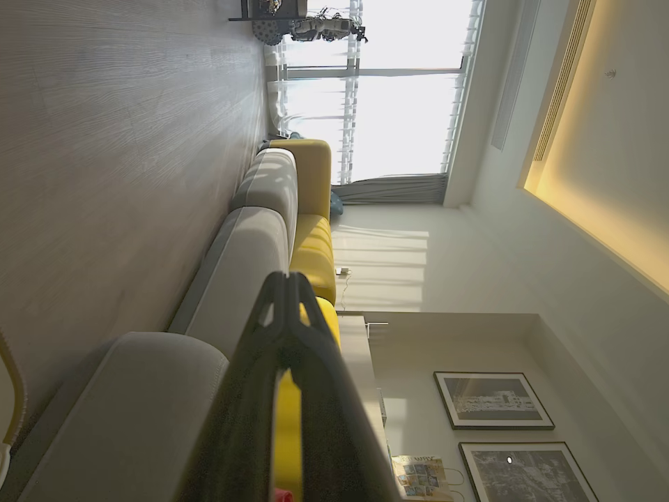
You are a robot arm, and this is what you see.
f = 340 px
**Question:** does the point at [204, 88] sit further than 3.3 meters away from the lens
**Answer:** No

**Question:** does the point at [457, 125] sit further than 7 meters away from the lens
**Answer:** No

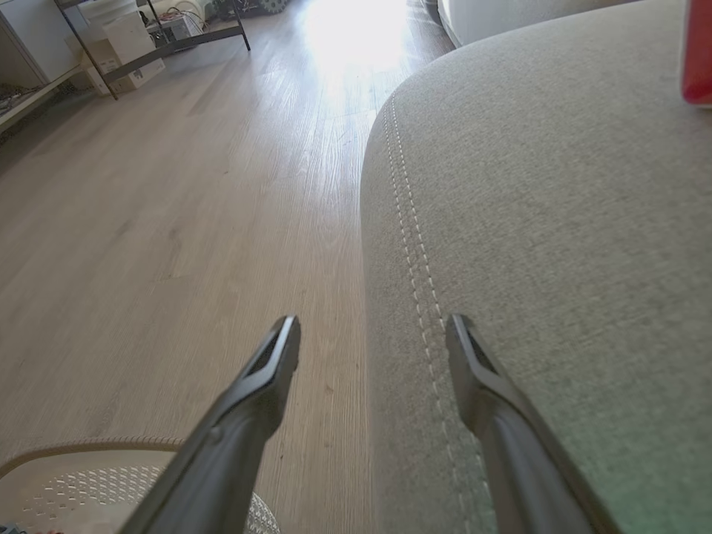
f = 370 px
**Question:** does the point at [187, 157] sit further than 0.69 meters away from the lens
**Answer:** Yes

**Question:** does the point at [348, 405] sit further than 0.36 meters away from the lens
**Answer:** Yes

